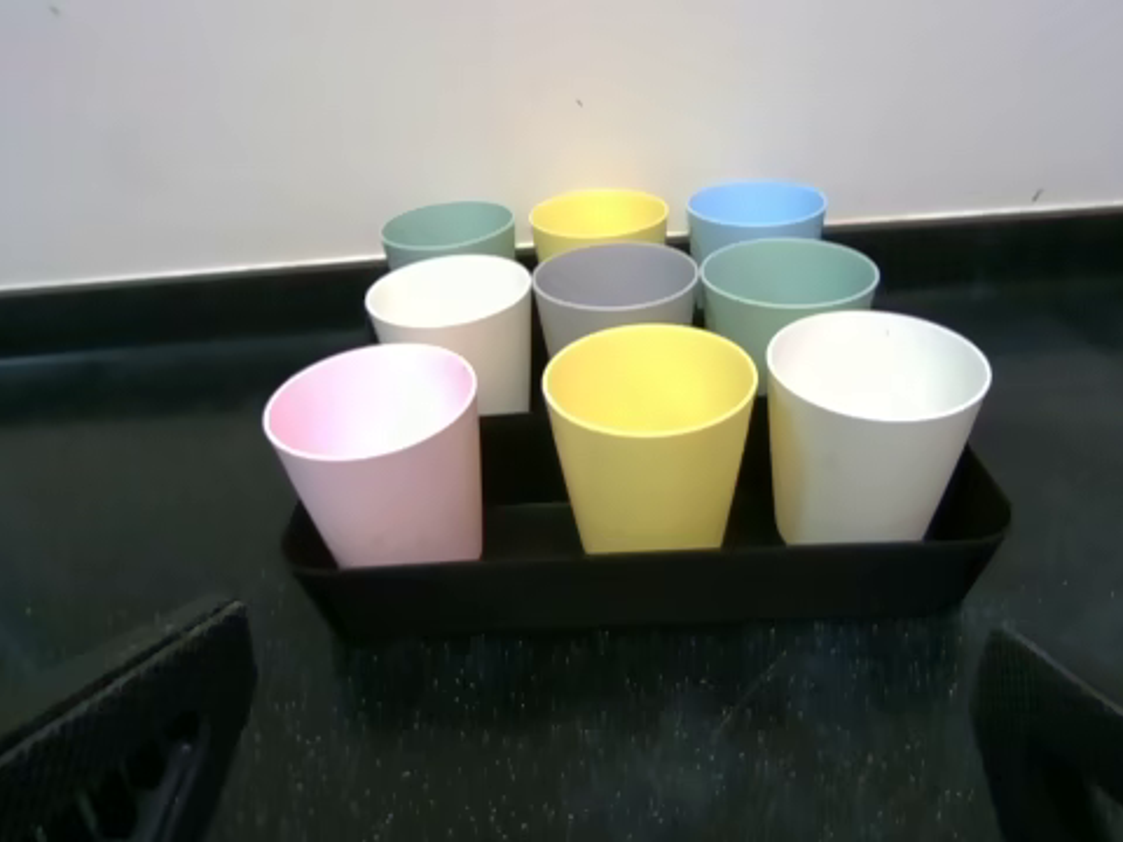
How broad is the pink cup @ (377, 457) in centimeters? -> 7.1 centimeters
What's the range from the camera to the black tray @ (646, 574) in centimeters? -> 28.0 centimeters
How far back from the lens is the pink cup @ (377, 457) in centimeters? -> 25.7 centimeters
